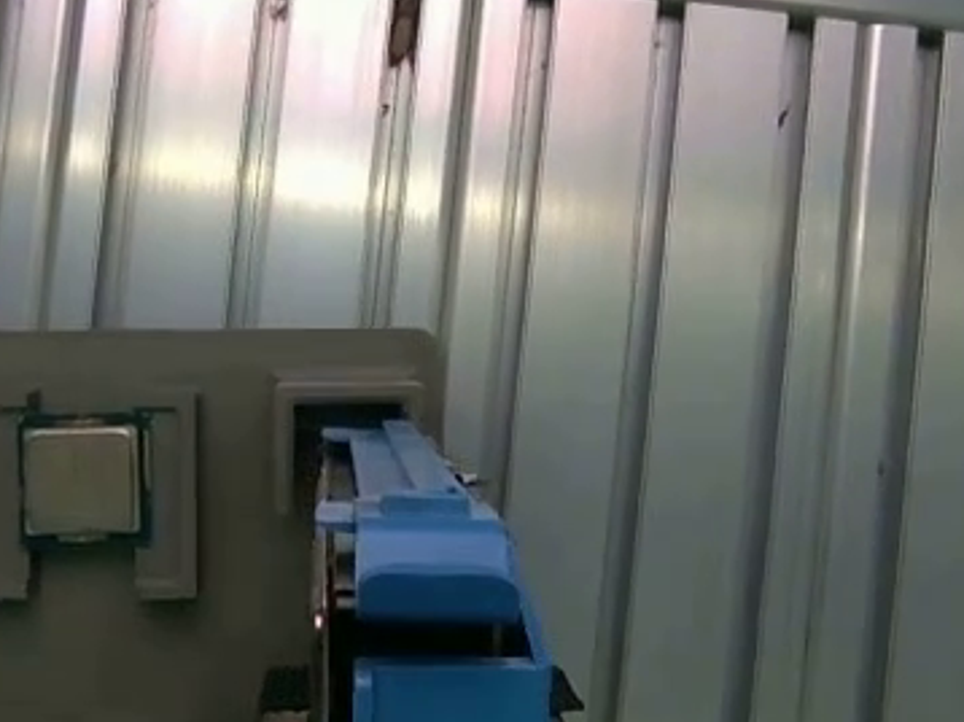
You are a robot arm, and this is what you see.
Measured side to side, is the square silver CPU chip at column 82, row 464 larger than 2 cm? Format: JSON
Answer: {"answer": true}
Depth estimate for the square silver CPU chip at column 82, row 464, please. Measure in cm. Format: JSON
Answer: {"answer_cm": 29.9}
